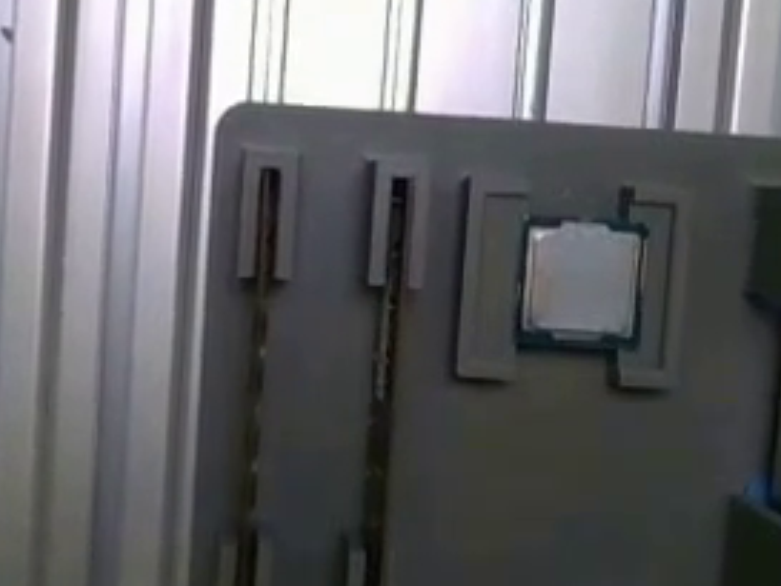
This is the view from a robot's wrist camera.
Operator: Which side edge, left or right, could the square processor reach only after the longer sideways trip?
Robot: Left.
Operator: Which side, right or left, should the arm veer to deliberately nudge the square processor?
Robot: Right.
